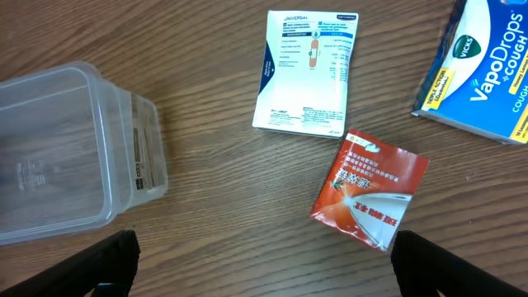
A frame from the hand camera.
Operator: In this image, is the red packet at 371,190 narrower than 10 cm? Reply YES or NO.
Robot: YES.
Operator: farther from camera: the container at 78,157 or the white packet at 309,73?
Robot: The container.
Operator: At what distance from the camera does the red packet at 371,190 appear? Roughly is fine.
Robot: About 23 cm.
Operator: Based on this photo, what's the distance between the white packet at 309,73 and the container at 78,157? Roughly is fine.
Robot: About 30 cm.
